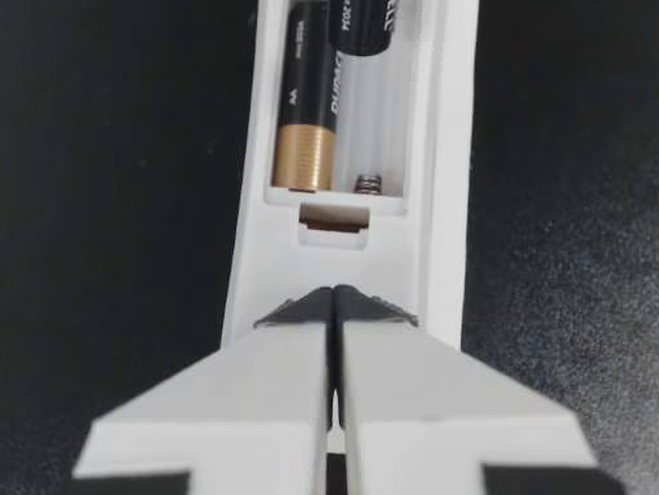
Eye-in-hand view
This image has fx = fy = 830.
range to point 34,340 (millimetres): 214
range to point 625,315 (millimetres): 214
range to point 274,124 (millimetres): 202
range to point 236,1 (millimetres): 231
range to point 422,135 (millimetres): 206
range to point 48,106 (millimetres): 226
point 629,473 camera range (millimetres): 206
